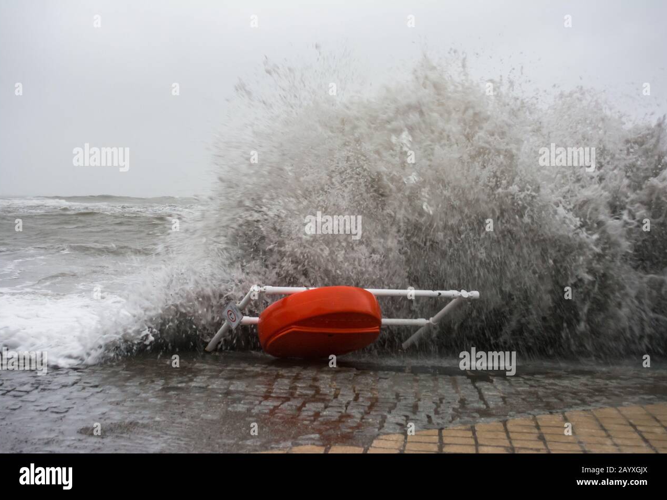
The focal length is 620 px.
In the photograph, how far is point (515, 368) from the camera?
5290mm

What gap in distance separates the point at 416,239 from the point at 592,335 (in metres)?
1.90

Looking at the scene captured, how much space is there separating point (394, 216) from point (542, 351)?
1.96 m

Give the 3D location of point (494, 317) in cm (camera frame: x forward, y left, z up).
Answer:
(605, -155, -66)

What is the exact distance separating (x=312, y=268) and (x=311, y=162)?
49.7 inches

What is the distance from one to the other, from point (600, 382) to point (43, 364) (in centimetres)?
445

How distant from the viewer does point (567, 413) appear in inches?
156

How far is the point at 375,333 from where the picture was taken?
496 centimetres

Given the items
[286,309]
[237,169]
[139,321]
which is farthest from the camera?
[237,169]

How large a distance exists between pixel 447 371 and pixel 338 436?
1.86 metres

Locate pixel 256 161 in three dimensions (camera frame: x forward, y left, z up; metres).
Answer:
(6.98, 0.86, 0.98)

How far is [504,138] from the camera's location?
658 centimetres

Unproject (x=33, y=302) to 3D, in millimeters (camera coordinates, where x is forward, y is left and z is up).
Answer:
(7053, 3391, -594)

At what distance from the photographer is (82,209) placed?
16325mm

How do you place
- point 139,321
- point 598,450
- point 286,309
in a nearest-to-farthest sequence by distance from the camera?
point 598,450 → point 286,309 → point 139,321

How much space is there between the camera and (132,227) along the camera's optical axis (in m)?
13.9

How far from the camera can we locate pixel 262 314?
508 cm

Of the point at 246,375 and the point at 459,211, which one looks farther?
the point at 459,211

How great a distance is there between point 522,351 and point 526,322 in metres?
0.29

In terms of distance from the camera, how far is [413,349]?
5879mm

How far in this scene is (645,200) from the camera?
251 inches

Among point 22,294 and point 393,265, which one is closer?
point 393,265

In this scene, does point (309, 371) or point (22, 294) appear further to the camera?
point (22, 294)
